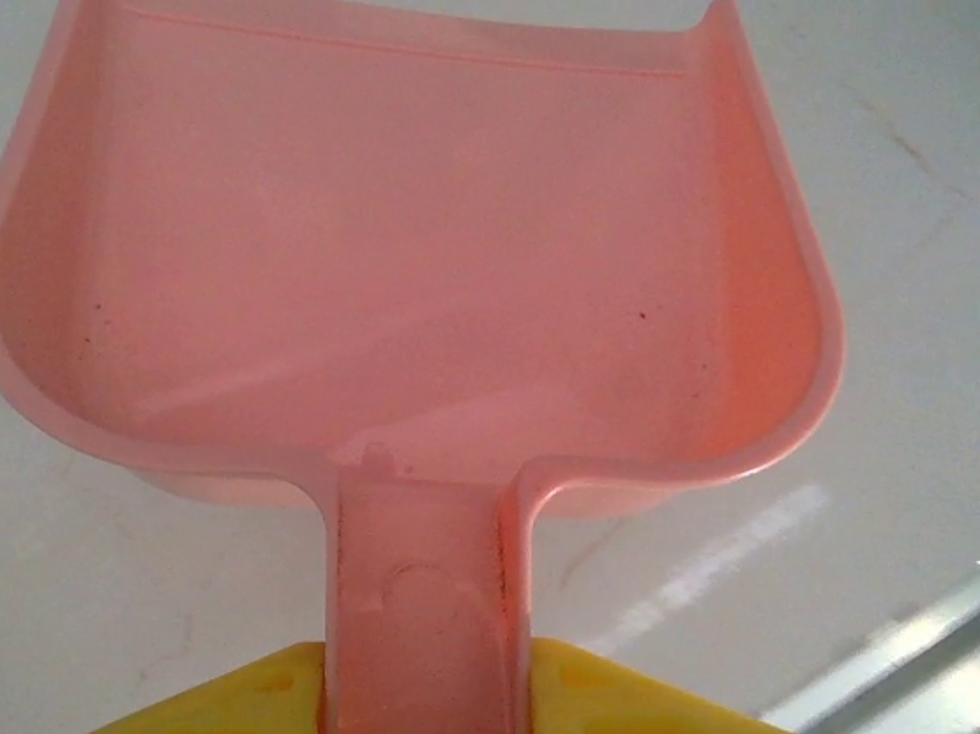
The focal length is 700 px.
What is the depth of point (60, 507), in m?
0.19
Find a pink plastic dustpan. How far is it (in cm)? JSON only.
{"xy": [398, 265], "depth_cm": 14.1}
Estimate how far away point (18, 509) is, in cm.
19.2
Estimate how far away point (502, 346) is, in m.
0.14
